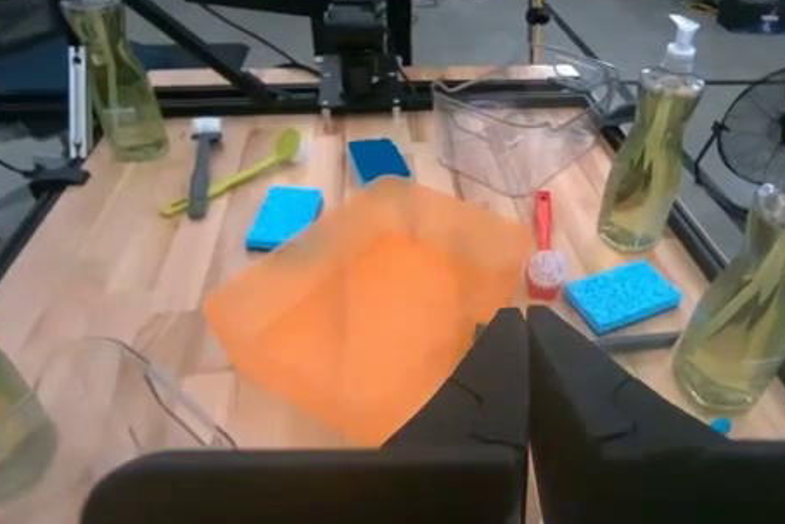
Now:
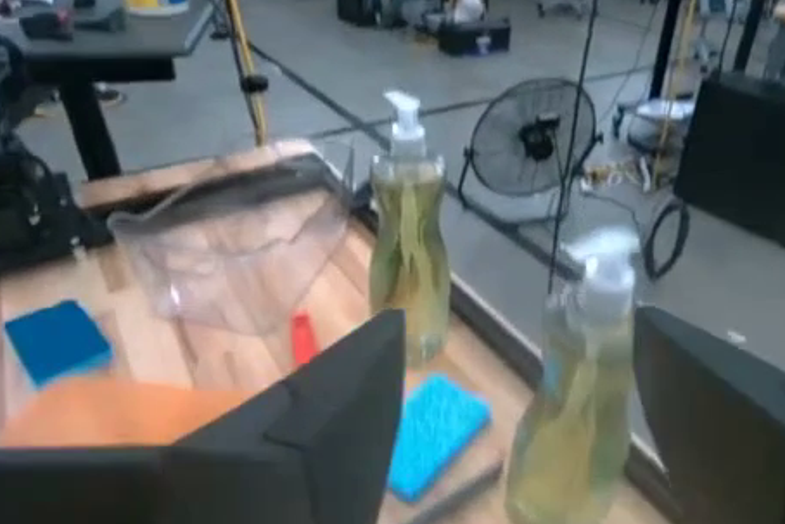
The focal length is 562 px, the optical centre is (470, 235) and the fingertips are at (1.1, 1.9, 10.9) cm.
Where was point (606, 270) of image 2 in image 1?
out of view
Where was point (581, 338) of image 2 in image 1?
[783, 218]
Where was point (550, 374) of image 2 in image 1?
[745, 249]
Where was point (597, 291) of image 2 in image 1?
out of view
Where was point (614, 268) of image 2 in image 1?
out of view
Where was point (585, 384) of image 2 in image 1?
[776, 264]
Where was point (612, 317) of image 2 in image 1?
out of view
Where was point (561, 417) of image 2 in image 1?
[743, 292]
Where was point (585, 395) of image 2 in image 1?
[774, 279]
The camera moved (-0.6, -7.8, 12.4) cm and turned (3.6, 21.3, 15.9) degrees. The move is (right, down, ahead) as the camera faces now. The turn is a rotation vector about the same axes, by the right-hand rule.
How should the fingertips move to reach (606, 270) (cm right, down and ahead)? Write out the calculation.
Match in image 1: out of view, so can't triangulate
Depth by eye ≈ 28.3 cm
Right of the camera = (x - centre x) · depth / focal length = (606 - 470) · 28.3 / 562 = 6.8 cm
Down from the camera = (y - centre y) · depth / focal length = (270 - 235) · 28.3 / 562 = 1.8 cm
From the fingertips = (right, down, depth) - fingertips = (6.8, 1.8, 28.3) - (1.1, 1.9, 10.9) = (5.7, -0.1, 17.4) cm
Between the fingers? no
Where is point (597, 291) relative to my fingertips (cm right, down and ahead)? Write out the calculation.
Match in image 1: out of view, so can't triangulate
Depth by eye ≈ 28.6 cm
Right of the camera = (x - centre x) · depth / focal length = (597 - 470) · 28.6 / 562 = 6.5 cm
Down from the camera = (y - centre y) · depth / focal length = (291 - 235) · 28.6 / 562 = 2.8 cm
From the fingertips = (right, down, depth) - fingertips = (6.5, 2.8, 28.6) - (1.1, 1.9, 10.9) = (5.4, 0.9, 17.7) cm
Between the fingers? no
